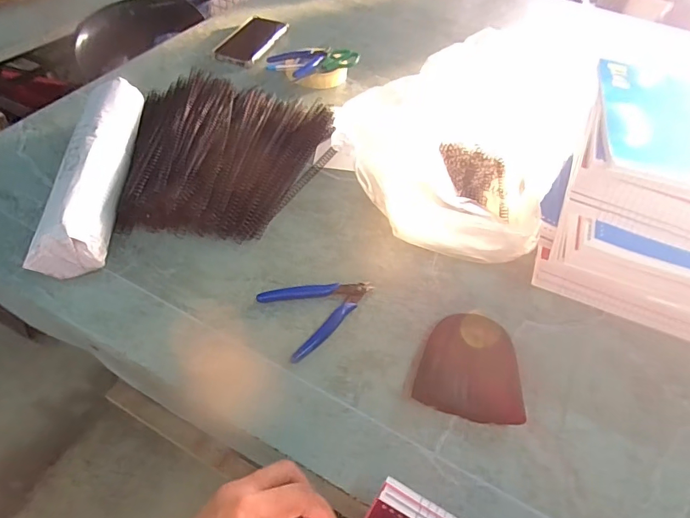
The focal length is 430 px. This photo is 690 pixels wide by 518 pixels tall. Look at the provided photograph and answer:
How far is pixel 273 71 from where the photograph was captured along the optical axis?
738 millimetres

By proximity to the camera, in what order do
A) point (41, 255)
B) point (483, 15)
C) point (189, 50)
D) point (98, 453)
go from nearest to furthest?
point (41, 255), point (189, 50), point (483, 15), point (98, 453)

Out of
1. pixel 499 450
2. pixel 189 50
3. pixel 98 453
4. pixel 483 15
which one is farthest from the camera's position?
pixel 98 453

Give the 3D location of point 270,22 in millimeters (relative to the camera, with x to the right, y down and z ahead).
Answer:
(-157, -499, 908)

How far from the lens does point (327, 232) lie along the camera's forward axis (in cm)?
53.8

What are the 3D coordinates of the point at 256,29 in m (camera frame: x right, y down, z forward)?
(-0.181, -0.467, 0.876)

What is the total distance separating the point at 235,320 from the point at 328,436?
15.2cm

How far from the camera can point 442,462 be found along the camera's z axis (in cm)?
37.6

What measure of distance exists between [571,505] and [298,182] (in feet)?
1.501

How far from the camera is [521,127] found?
0.613 m

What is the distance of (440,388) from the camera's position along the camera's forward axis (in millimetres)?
397

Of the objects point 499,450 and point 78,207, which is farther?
point 78,207

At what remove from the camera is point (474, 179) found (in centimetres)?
60.6

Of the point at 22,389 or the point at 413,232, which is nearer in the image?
the point at 413,232

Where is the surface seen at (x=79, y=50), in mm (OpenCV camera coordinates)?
(-615, -482, 995)

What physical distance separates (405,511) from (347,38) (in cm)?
88.1

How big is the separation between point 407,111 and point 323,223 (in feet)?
0.749

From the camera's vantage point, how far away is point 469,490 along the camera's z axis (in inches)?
14.33

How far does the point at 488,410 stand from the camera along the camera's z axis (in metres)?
0.385

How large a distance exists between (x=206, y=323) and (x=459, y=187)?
1.239ft

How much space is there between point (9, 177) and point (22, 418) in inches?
35.34

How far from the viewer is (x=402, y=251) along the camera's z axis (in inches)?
20.83

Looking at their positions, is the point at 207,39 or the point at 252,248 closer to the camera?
the point at 252,248
